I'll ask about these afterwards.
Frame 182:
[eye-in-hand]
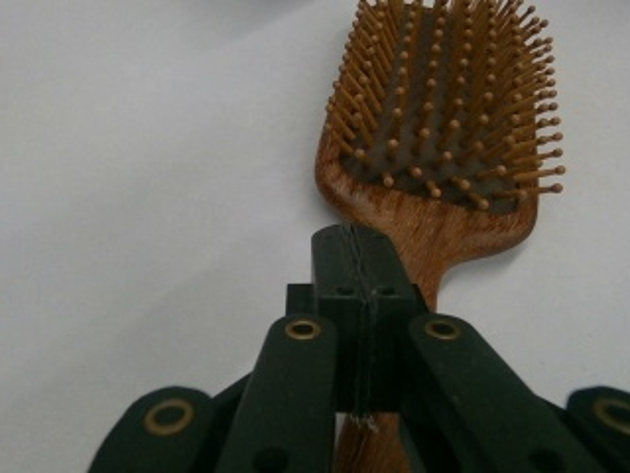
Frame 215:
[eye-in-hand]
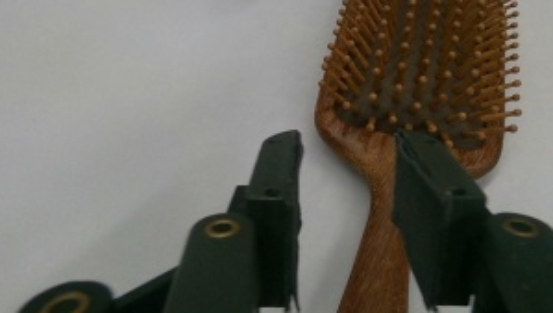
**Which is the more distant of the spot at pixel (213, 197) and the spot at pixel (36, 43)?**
The spot at pixel (36, 43), it's more distant.

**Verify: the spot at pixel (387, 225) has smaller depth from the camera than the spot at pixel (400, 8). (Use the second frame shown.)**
yes

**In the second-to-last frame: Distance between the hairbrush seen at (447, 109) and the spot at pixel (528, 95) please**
My estimate is 1.4 in.

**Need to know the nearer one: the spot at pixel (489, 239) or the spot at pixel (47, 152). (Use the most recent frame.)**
The spot at pixel (489, 239) sits closer.

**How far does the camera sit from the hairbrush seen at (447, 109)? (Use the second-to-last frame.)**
Close to 5.9 in.

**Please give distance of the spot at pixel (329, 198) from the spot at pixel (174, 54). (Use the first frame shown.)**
The distance is about 4.5 in.

